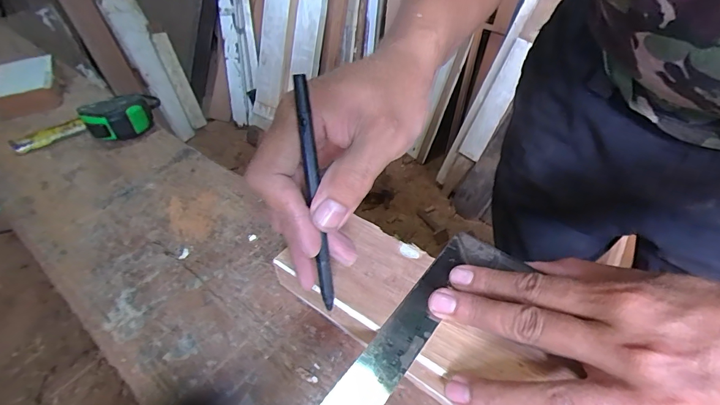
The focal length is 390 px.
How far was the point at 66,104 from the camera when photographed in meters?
0.613

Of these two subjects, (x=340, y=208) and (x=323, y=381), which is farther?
(x=323, y=381)

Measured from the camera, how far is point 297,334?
31.0cm

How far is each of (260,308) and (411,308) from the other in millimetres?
146

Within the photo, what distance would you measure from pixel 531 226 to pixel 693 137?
0.663 feet

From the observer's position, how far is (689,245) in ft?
1.345

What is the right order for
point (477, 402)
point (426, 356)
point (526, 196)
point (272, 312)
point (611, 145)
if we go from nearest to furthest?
point (477, 402), point (426, 356), point (272, 312), point (611, 145), point (526, 196)

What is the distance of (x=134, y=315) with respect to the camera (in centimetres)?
33.0

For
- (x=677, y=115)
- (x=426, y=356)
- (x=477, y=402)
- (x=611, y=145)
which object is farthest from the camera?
(x=611, y=145)

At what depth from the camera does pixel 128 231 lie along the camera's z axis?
0.400 m

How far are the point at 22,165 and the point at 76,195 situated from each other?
0.410 ft

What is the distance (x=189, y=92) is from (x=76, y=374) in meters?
1.505

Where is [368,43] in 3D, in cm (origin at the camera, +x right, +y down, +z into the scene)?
(3.4, -65.8, 160.5)

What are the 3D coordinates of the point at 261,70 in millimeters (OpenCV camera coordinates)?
(-459, -615, 1806)

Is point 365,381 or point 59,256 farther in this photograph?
point 59,256

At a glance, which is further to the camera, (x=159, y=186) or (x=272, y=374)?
(x=159, y=186)

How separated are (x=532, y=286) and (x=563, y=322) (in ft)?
0.092

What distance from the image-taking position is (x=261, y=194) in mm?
199

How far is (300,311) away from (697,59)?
0.332 m

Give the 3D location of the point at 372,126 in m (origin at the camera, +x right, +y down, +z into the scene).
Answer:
(0.007, -0.040, 0.207)

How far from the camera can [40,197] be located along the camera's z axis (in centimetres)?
45.3

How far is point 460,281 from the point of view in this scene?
0.837 ft

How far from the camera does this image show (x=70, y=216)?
420mm
